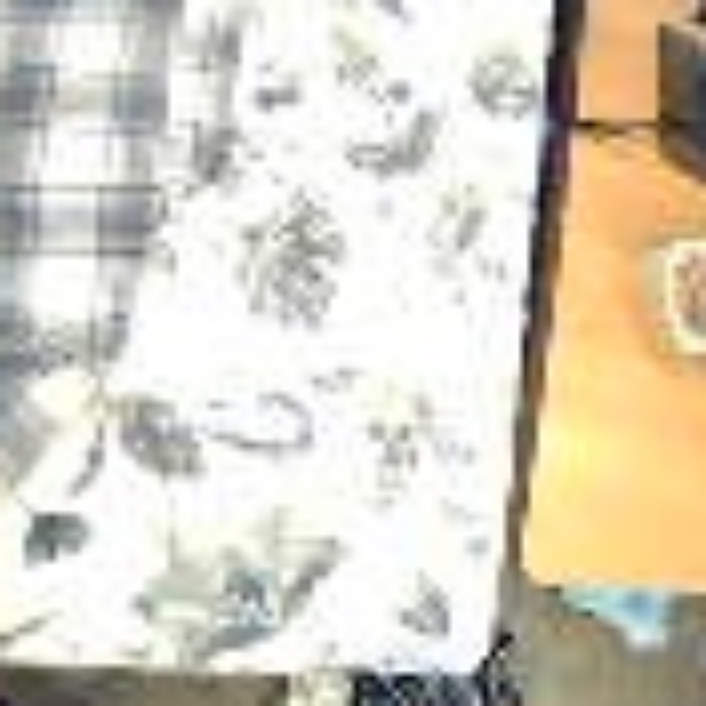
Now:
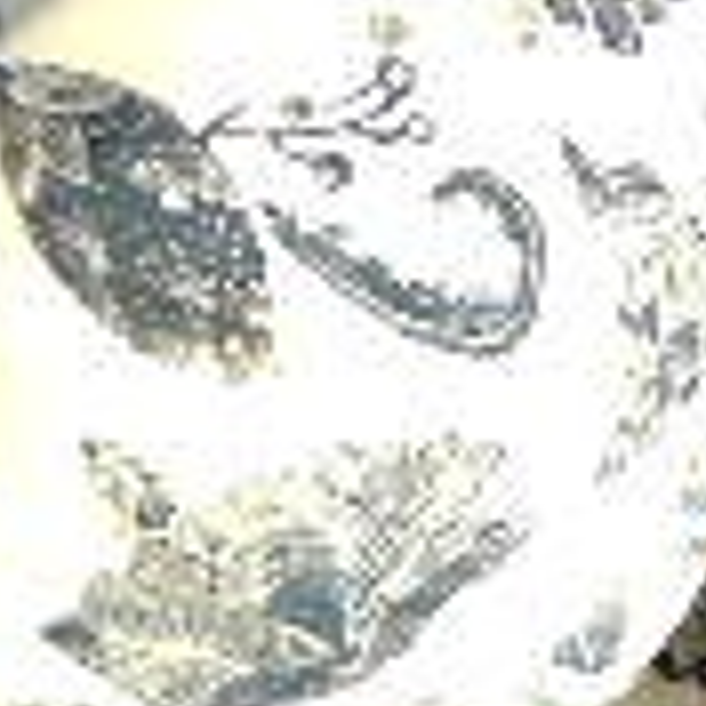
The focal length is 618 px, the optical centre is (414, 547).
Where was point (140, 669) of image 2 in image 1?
[174, 626]
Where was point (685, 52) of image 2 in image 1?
[349, 314]
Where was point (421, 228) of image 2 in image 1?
[253, 420]
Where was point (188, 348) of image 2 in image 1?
[178, 478]
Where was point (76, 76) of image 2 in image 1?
[126, 392]
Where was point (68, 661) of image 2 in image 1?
[142, 622]
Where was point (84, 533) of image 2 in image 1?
[147, 556]
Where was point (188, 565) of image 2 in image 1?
[190, 569]
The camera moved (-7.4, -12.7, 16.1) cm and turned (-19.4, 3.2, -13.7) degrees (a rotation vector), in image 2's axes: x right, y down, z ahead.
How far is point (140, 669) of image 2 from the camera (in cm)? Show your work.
Same point in image 1: (174, 626)
Lens distortion: too large to triangulate
Estimated depth ≈ 14.3 cm
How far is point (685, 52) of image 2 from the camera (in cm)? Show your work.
Same point in image 1: (349, 314)
Lens distortion: too large to triangulate
Estimated depth ≈ 11.4 cm
